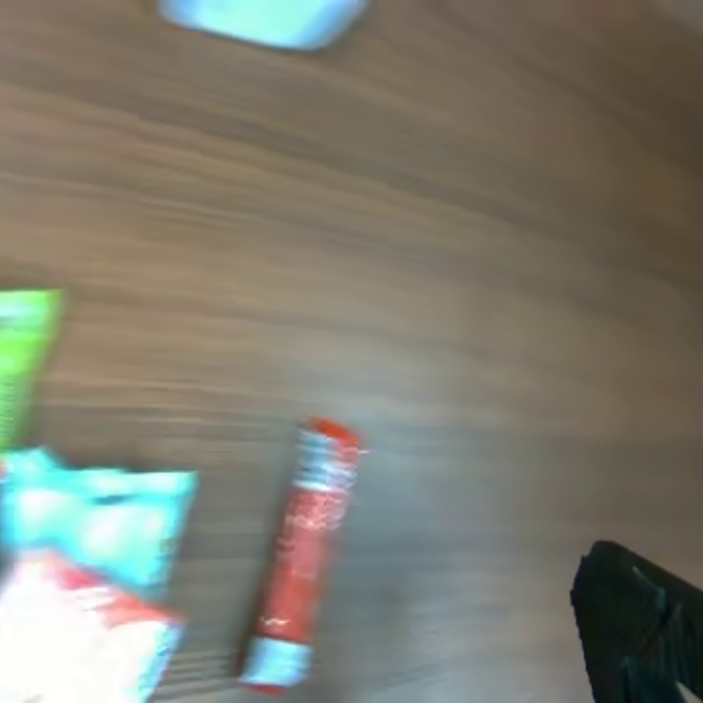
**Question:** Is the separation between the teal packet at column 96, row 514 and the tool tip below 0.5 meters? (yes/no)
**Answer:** yes

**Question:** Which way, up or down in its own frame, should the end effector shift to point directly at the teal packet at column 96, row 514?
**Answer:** down

